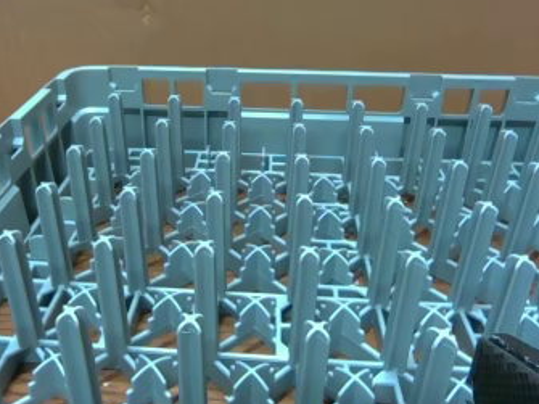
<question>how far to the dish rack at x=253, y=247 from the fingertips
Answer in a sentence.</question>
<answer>The distance from the fingertips to the dish rack is 27.7 cm.</answer>
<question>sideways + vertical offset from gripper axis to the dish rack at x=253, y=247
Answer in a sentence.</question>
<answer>To center the dish rack at x=253, y=247 on the tool axis, the gripper moves 1.8 cm right and 13.1 cm down.</answer>
